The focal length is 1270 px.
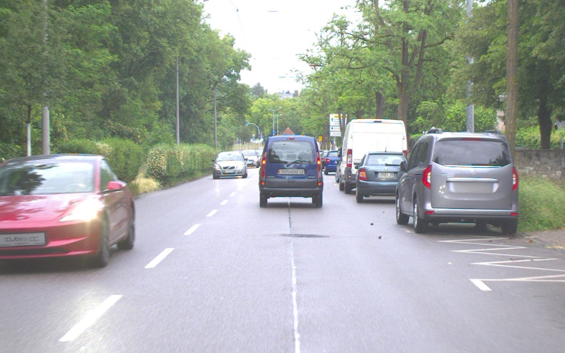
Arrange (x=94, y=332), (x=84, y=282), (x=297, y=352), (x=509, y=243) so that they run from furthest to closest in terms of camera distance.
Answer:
(x=509, y=243) → (x=84, y=282) → (x=94, y=332) → (x=297, y=352)

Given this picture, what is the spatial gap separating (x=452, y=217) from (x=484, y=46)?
984 inches

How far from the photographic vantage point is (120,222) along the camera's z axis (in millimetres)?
16415

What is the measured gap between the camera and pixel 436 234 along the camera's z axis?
22189 millimetres

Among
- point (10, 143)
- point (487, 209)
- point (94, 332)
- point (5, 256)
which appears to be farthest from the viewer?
point (10, 143)

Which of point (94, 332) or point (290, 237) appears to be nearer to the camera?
point (94, 332)

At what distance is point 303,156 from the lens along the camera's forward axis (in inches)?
1224

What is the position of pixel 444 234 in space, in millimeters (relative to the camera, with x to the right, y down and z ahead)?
(2845, 1009, 22169)

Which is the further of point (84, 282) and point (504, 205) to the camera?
point (504, 205)

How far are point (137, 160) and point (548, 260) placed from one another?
76.8ft

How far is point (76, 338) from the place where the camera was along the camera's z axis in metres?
10.0

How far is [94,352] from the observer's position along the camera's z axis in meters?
9.28

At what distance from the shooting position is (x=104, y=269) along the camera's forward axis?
15554mm

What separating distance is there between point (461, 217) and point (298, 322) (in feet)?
36.9

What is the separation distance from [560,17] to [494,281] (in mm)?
21451

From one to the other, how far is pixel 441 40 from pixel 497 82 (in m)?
12.1

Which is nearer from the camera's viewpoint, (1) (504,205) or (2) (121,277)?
(2) (121,277)

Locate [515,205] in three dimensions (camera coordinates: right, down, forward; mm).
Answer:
(4039, 504, 21894)

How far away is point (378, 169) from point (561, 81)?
324 inches

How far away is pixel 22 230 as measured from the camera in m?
15.9

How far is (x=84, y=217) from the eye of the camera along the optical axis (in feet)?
52.1

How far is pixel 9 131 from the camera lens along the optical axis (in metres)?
49.1

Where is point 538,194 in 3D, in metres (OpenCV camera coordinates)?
(4.85, 0.34, 23.90)
